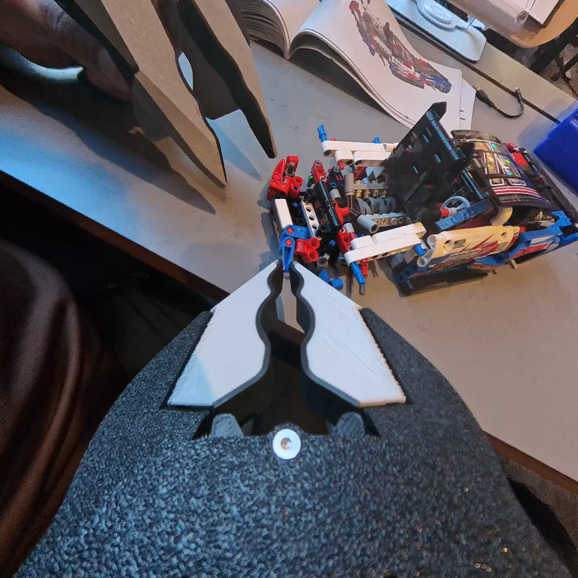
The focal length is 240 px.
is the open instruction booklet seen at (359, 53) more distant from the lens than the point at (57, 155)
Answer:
yes
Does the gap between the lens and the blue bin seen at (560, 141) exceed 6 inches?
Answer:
yes
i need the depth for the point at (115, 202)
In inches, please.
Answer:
approximately 6.7 inches
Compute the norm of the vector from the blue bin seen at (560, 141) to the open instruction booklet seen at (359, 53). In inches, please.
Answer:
approximately 12.0 inches
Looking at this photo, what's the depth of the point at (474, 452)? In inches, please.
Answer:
approximately 2.1 inches
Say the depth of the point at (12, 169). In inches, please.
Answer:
approximately 6.3 inches
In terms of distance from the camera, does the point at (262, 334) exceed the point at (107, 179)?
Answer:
no
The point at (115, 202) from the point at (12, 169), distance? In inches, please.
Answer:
approximately 2.5 inches
